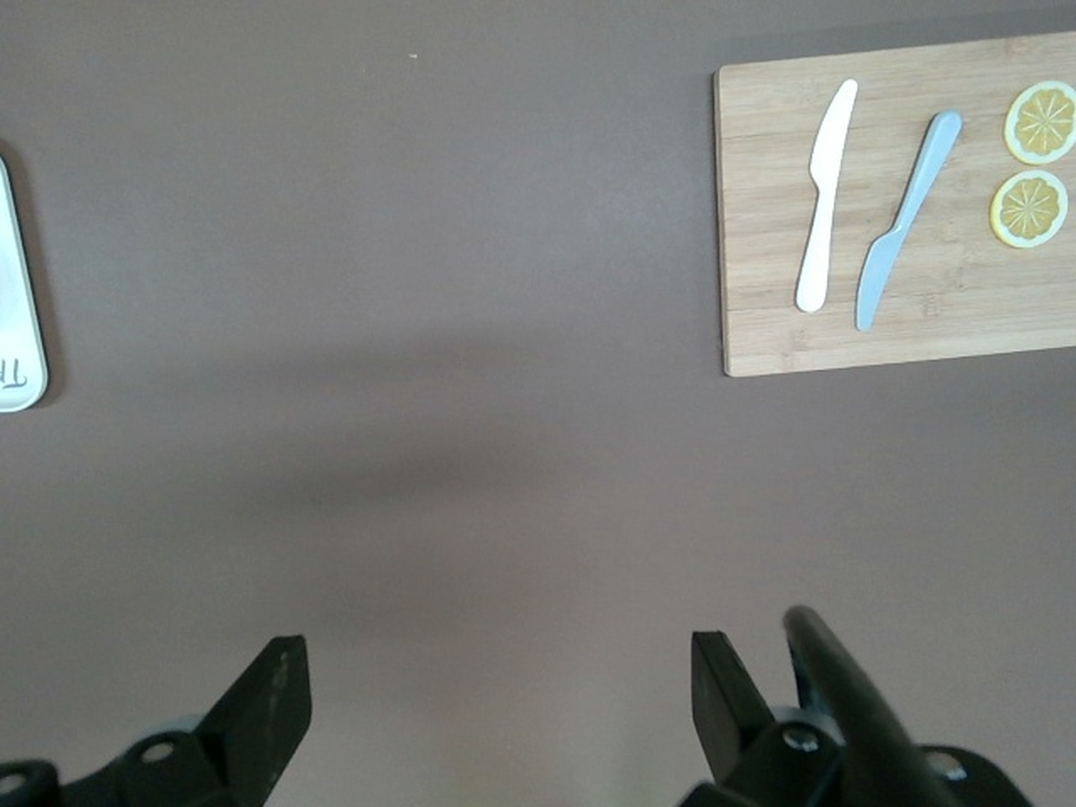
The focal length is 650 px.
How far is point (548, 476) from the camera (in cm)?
56.1
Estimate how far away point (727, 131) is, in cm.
49.1
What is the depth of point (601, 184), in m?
0.511
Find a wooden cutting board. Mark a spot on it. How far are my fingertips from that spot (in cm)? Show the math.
Where the fingertips would meet: at (499, 643), depth ≈ 16.4 cm
Wooden cutting board: at (891, 219), depth ≈ 50.6 cm
Ahead = object depth - fingertip depth = 50.6 - 16.4 = 34.2 cm
Right of the fingertips ≈ 28.5 cm
Down from the fingertips ≈ -20.6 cm
Total distance = √(ahead² + right² + down²) = √(34.2² + 28.5² + (-20.6)²) = 49.1 cm
